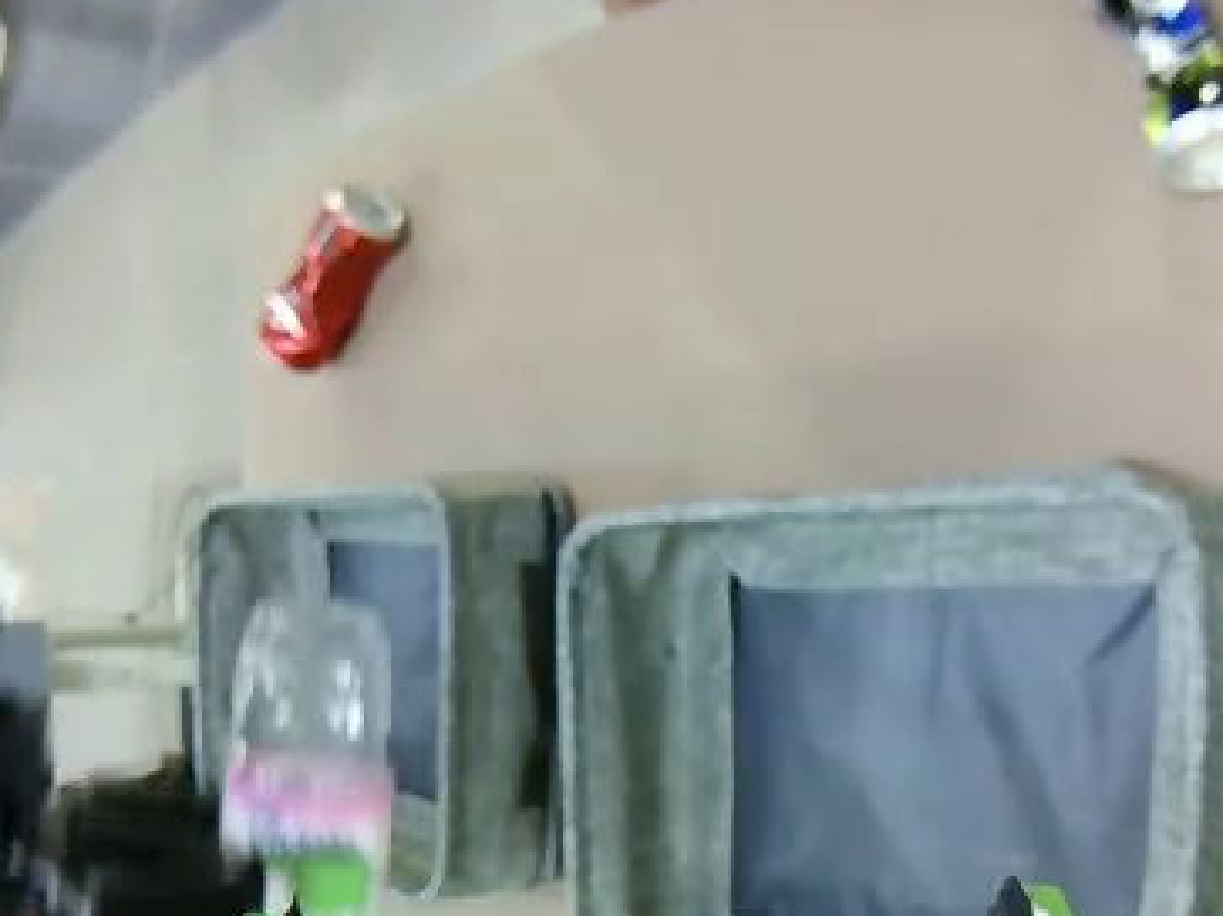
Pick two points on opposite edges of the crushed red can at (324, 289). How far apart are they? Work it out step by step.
Real span ≈ 13.0 cm
Opposite edges: (283, 362), (380, 193)
Span in pixels = √((380 − 283)² + (362 − 193)²) = 195 px
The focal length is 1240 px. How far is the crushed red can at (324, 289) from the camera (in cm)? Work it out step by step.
Distance from the camera = focal length × real span / span in pixels = 1240 × 13.0 / 195 = 82.7 cm
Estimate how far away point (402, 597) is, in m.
0.781
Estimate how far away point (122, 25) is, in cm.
369.7
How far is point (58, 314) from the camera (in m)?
4.034
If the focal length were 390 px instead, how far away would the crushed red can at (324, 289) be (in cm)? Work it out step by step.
Distance from the camera = focal length × real span / span in pixels = 390 × 13.0 / 195 = 26.0 cm
